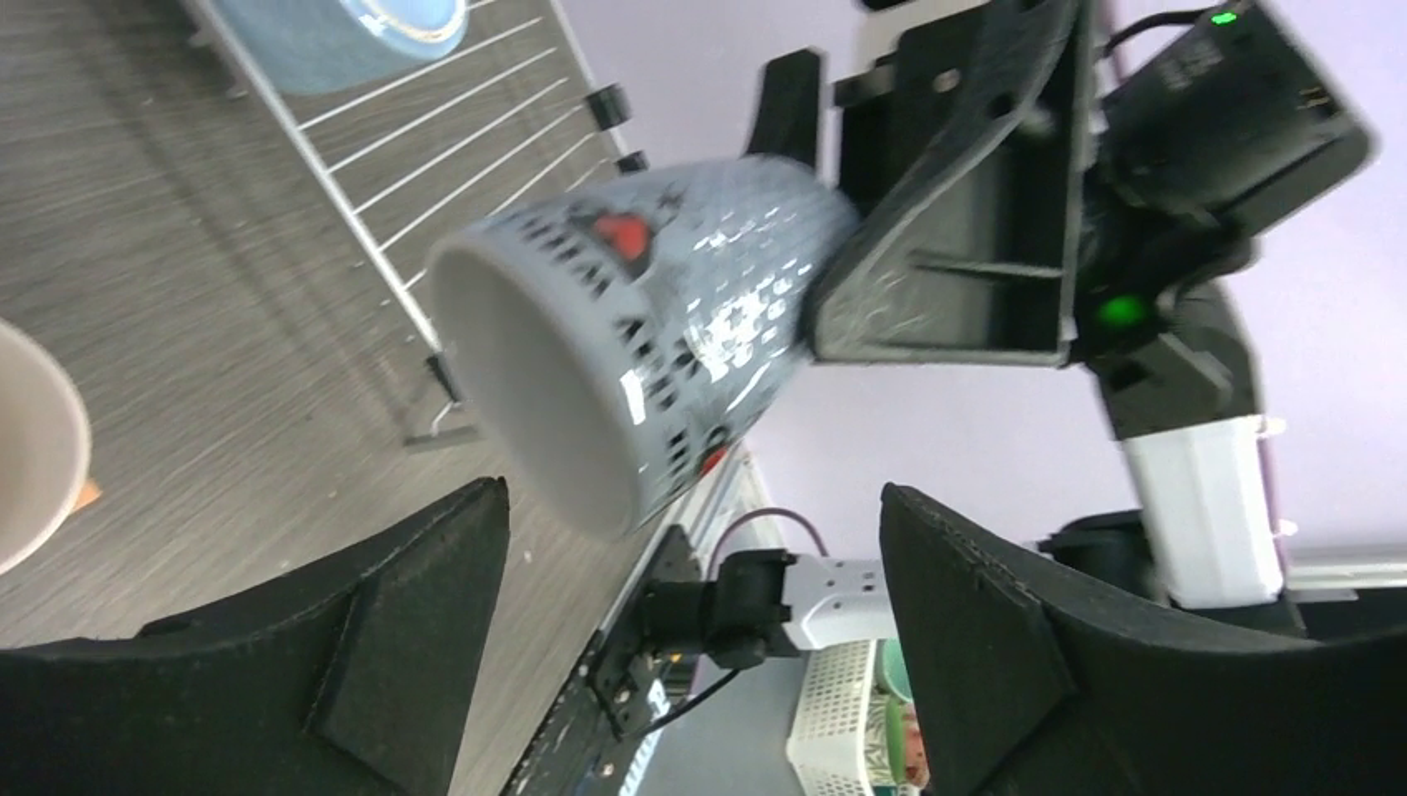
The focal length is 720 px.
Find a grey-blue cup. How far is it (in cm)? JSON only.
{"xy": [329, 45], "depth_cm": 32.1}
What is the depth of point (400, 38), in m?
0.321
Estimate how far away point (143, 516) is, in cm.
30.9
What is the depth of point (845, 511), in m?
0.916
